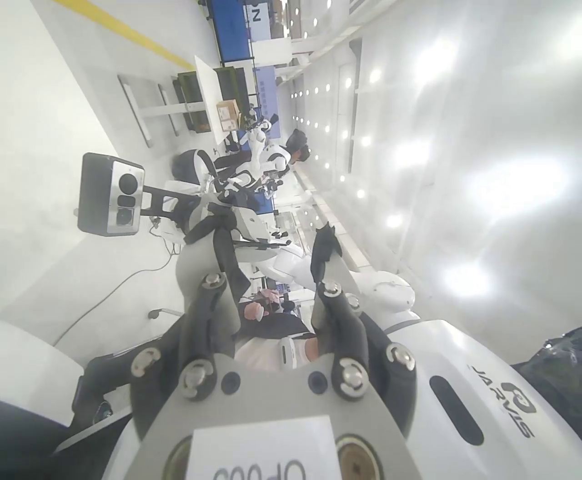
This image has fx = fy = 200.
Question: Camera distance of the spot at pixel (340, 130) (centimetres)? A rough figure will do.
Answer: It's 604 cm away.

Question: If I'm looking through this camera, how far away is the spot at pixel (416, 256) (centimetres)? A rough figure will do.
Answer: Maybe 481 cm.

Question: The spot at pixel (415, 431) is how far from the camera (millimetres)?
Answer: That's 254 mm.

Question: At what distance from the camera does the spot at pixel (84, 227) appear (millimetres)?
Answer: The depth is 167 mm.

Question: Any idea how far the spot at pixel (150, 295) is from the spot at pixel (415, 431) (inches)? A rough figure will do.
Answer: It comes to 66 in.

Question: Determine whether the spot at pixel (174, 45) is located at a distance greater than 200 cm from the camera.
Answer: Yes.

